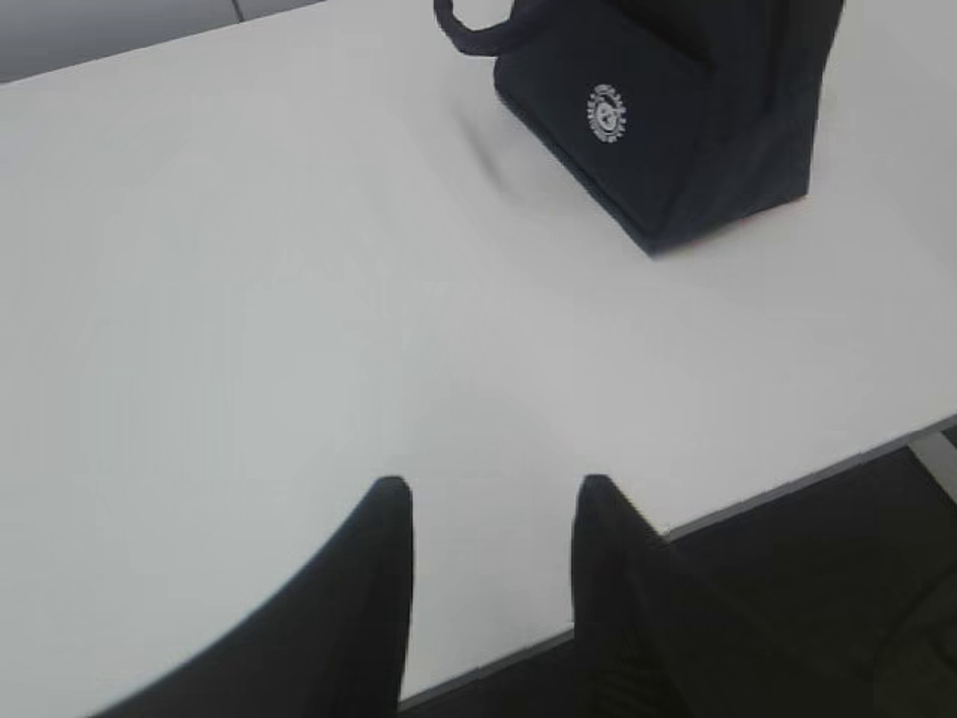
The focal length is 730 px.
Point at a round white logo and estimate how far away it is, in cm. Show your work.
Position in the image: (609, 114)
Endpoints: (606, 84), (606, 142)
Span in pixels = 142 − 84 = 58 px
Real span ≈ 3.5 cm
Depth = focal length × real span ÷ span in pixels = 730 × 3.5 ÷ 58 = 44.1 cm
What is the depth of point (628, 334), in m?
0.431
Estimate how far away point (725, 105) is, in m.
0.388
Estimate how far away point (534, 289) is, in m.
0.456
